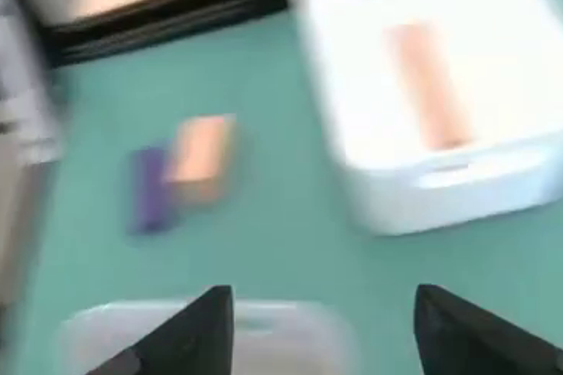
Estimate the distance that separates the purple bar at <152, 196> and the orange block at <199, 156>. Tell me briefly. Going straight from the purple bar at <152, 196> to the orange block at <199, 156> covers 4.6 centimetres.
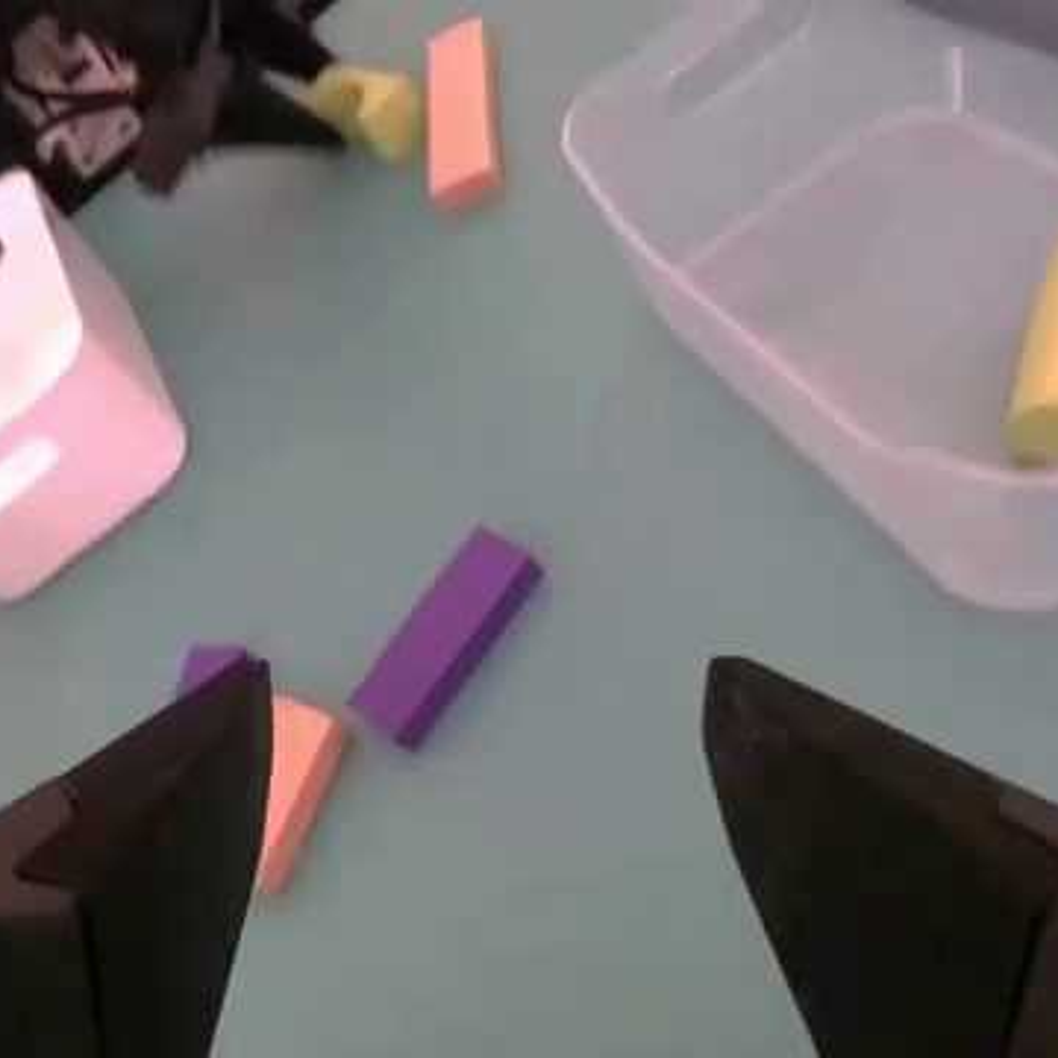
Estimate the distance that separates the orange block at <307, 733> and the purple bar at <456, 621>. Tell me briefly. Going straight from the orange block at <307, 733> to the purple bar at <456, 621> covers 6.2 centimetres.
